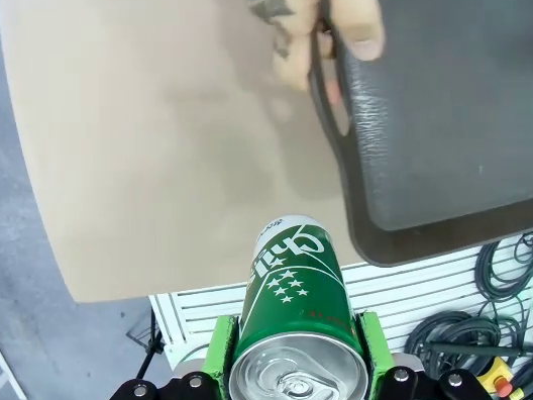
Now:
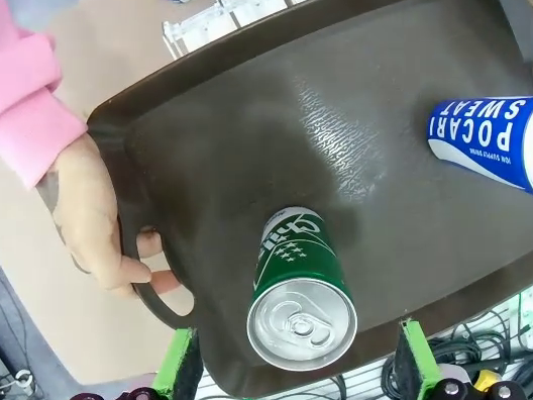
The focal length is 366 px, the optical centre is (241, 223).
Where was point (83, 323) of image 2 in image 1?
[108, 214]
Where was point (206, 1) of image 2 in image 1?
out of view
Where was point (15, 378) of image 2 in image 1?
out of view
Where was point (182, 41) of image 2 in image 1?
out of view
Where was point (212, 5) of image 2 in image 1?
out of view
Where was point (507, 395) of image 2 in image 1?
on the gripper
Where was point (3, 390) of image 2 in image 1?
out of view
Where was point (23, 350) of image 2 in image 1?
out of view
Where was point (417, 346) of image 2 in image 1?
on the gripper
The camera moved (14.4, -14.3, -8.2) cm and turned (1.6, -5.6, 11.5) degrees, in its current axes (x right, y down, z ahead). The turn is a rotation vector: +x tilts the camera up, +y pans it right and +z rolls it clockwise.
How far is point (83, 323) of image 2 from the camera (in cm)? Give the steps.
Match in image 1: (108, 214)
Lens distortion: too large to triangulate
Estimated depth ~ 59.0 cm
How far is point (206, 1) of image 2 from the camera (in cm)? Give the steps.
Match in image 1: out of view, so can't triangulate
Estimated depth ~ 41.1 cm
